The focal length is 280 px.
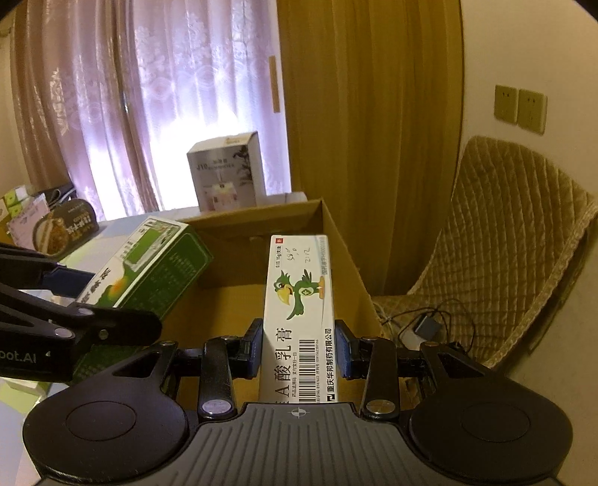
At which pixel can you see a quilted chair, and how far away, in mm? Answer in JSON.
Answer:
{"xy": [504, 269], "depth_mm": 483}

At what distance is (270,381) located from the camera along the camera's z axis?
4.34 inches

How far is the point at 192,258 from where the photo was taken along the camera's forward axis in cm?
15.4

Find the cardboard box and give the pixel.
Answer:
(336, 262)

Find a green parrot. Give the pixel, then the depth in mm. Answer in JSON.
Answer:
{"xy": [301, 310], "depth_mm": 135}

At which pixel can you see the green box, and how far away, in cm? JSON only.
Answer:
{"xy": [148, 262], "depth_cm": 13.6}

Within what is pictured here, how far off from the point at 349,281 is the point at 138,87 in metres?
1.556

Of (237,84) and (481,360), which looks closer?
(481,360)

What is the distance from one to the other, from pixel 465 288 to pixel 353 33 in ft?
2.262

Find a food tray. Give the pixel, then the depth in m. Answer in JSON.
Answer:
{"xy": [64, 230], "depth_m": 0.559}

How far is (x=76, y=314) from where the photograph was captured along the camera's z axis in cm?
8.4

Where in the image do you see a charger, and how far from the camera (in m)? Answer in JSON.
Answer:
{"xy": [426, 324], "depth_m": 0.635}

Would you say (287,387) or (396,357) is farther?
(287,387)

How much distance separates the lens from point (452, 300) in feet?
2.212

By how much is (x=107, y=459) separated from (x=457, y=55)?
0.901 m

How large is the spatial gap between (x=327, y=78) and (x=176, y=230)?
23.66 inches

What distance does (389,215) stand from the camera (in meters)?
0.806

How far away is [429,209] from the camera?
2.653 ft

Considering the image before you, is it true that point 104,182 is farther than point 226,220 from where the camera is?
Yes

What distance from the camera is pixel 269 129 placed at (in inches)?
55.02

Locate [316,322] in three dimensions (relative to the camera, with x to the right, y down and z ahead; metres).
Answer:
(0.009, 0.038, 0.130)

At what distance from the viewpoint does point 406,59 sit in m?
0.568

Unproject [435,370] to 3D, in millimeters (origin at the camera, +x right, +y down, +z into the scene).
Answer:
(39, 36, 68)
